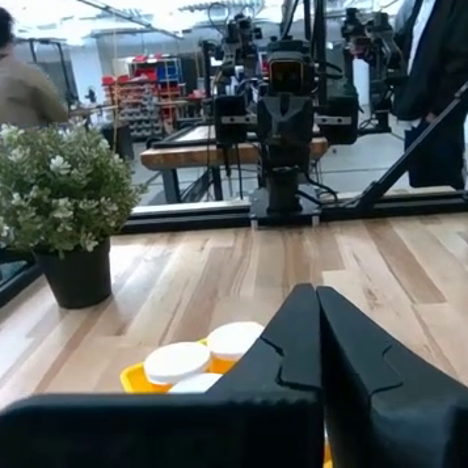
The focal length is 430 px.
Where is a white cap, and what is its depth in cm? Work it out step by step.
Position in the image: (177, 362)
Opposite edges: (145, 374), (208, 350)
Size in pixels = sqrt((208 - 145)^2 + (374 - 350)^2) = 67 px
Physical size: about 4.3 cm
Distance = focal length * physical size / size in pixels = 430 * 4.3 / 67 = 27.6 cm
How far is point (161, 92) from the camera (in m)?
4.231
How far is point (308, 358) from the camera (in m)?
0.068
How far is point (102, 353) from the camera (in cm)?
41.7
